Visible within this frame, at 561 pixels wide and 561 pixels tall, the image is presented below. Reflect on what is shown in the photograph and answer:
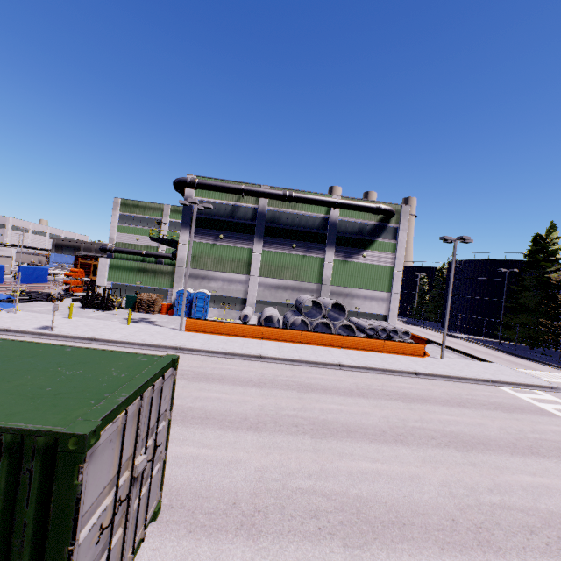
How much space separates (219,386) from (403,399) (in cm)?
883

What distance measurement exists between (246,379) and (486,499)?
31.4ft

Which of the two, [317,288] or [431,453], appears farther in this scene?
[317,288]

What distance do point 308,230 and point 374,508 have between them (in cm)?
2707

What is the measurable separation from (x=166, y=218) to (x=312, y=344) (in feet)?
116

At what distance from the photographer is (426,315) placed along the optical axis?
58844 millimetres

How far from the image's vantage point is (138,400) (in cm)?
309

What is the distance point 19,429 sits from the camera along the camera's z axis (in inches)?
83.8

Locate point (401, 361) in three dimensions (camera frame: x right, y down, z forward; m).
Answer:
(8.71, 5.86, 20.27)

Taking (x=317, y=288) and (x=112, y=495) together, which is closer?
(x=112, y=495)

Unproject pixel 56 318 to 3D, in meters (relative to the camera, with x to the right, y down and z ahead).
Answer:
(-16.47, 2.80, 20.62)

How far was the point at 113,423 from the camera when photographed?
8.49 feet

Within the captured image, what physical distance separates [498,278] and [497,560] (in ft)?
156

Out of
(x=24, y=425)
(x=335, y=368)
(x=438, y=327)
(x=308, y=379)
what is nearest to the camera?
(x=24, y=425)

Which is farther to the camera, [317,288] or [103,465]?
[317,288]

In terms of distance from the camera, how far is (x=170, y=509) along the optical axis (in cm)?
580

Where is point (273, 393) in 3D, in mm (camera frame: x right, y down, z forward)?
(-292, 5004, 12461)

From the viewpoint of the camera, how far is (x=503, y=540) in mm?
6039

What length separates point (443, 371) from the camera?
18969mm

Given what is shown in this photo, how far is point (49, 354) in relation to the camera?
3.77m

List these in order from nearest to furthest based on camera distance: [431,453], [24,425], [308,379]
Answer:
[24,425]
[431,453]
[308,379]

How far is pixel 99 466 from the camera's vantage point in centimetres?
245

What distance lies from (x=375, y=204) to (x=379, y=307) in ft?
37.2
